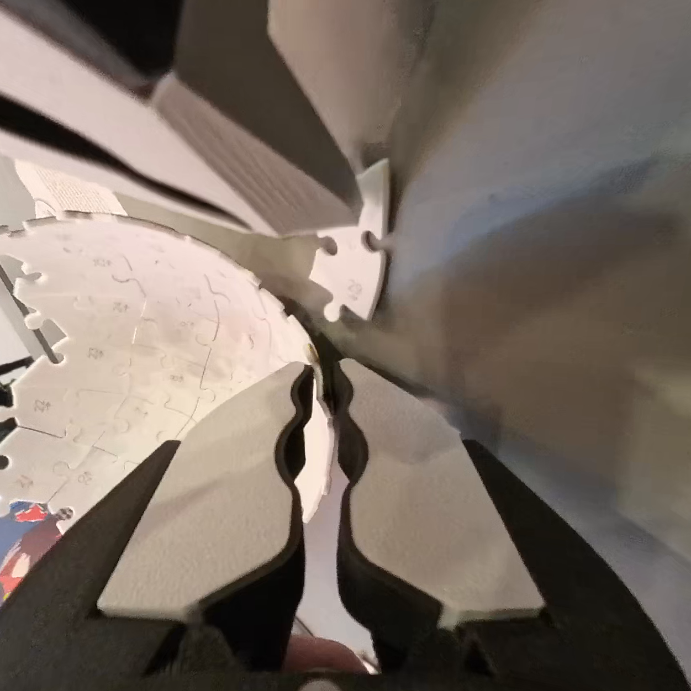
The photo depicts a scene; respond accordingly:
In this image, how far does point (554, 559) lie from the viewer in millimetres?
67

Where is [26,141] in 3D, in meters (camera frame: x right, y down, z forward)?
(-0.047, -0.029, 0.067)

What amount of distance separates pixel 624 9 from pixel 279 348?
11.8cm

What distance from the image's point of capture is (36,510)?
11.03 inches

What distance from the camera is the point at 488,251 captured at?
98mm

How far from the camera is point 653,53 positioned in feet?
0.231

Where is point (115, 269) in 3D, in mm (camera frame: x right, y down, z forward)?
(-78, -24, 150)

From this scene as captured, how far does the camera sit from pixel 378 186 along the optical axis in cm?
10.6

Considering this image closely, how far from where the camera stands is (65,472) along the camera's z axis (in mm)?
167

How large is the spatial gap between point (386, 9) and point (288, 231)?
0.046 metres

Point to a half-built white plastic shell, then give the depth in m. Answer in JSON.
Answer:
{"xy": [137, 358], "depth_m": 0.176}

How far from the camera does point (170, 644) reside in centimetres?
5.4

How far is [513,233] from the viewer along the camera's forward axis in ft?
0.304

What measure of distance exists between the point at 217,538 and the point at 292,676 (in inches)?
1.06
